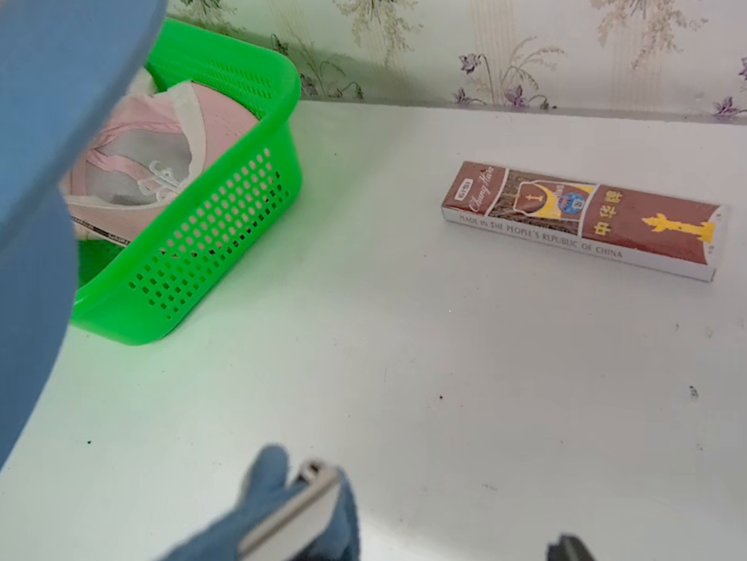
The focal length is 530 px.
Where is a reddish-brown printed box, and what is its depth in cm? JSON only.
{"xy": [625, 224], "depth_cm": 35.6}
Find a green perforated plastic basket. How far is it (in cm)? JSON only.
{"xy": [145, 290], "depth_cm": 37.1}
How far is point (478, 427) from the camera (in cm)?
31.9
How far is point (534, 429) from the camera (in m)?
0.310
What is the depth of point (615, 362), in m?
0.321
